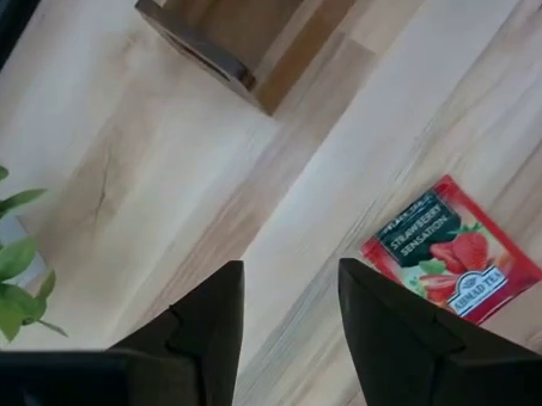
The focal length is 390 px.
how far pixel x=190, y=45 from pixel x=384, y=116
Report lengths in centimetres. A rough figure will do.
12 cm
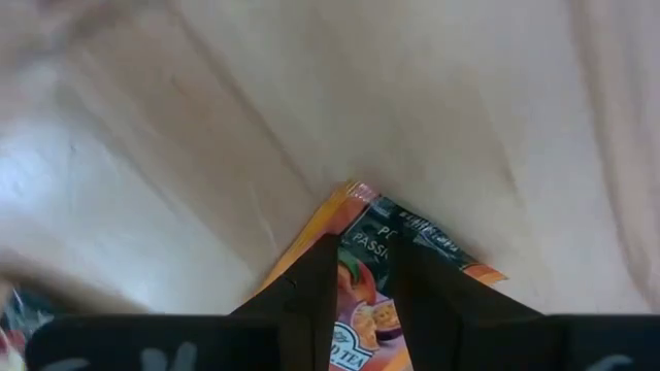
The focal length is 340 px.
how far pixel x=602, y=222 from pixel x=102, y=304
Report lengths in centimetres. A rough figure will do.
17 cm
